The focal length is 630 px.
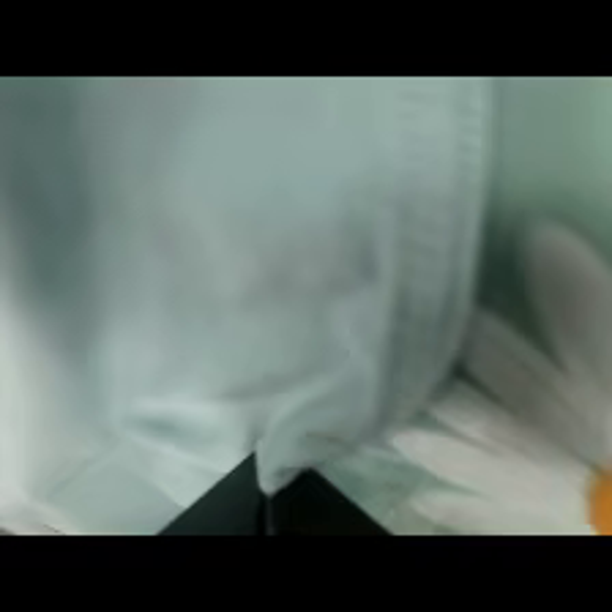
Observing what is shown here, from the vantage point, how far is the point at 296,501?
155 mm

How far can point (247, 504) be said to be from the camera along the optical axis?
0.15 m

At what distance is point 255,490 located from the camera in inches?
6.30
